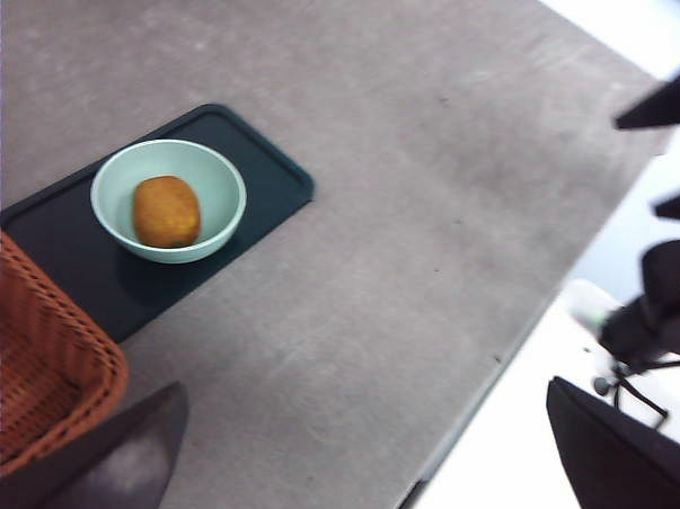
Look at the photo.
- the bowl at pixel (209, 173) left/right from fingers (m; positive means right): -0.15
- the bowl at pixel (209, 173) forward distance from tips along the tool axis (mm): 384
